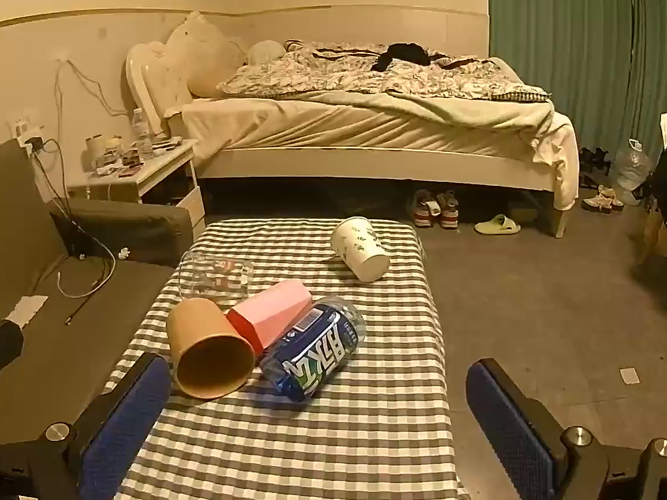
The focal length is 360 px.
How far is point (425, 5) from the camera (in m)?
2.237
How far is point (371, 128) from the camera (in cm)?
144.3
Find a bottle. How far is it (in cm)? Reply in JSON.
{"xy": [317, 355], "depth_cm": 34.1}
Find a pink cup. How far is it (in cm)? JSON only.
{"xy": [271, 315], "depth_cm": 39.7}
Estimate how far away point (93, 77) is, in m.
1.176
